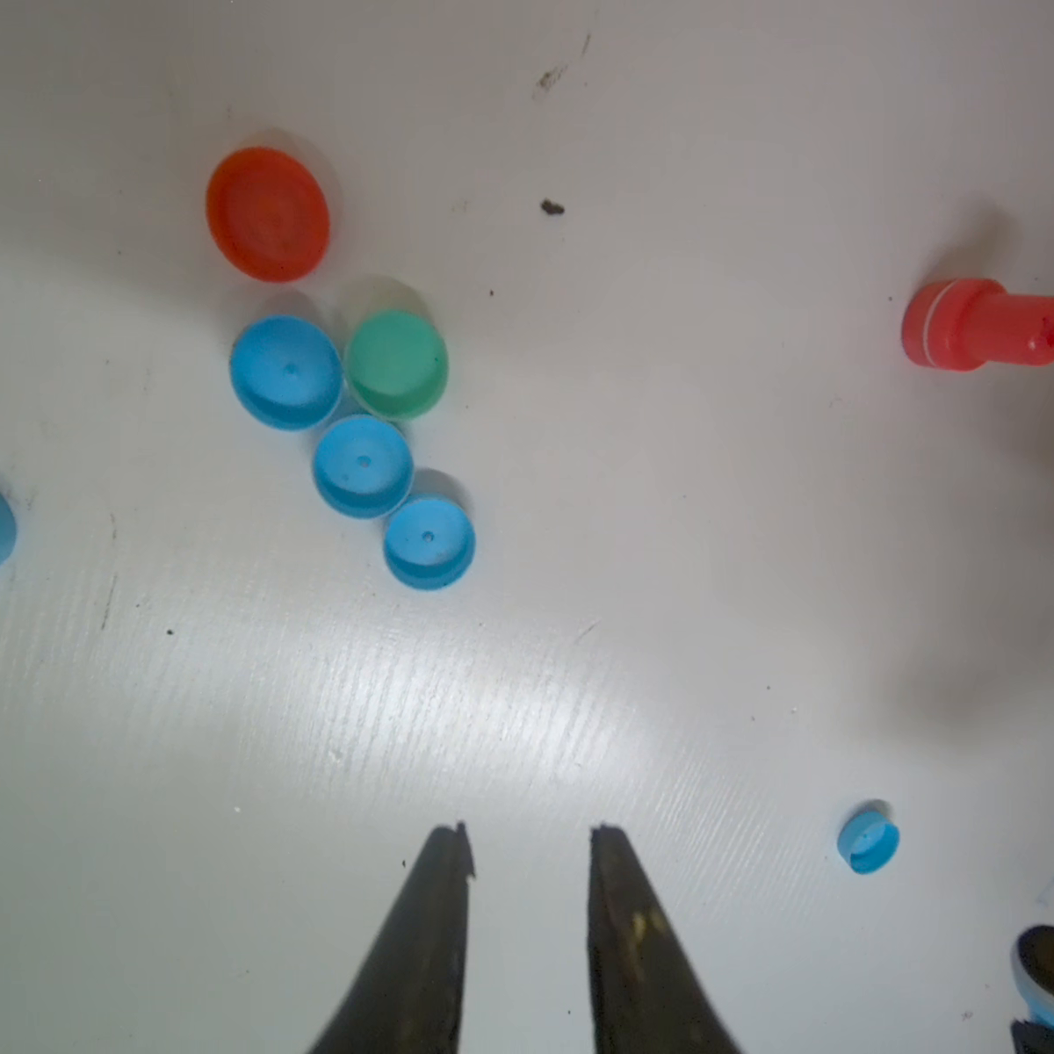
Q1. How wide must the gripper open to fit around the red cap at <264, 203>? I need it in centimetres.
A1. roughly 2.6 centimetres

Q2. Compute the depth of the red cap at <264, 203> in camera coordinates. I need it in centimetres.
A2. roughly 13.8 centimetres

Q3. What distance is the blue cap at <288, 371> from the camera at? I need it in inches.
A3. roughly 5.9 inches

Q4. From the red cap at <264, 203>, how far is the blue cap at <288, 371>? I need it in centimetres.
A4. roughly 3.6 centimetres

